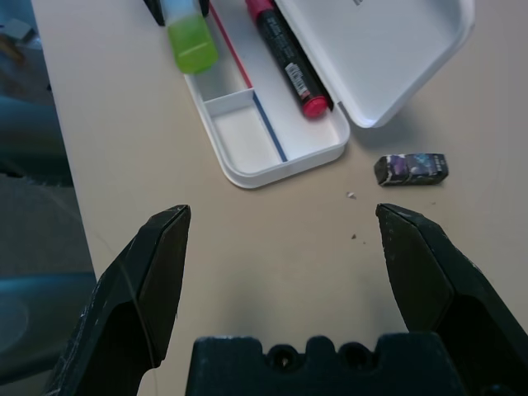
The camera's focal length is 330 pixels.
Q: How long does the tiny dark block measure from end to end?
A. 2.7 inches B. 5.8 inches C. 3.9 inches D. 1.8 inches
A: D
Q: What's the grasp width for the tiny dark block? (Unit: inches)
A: 0.8 inches
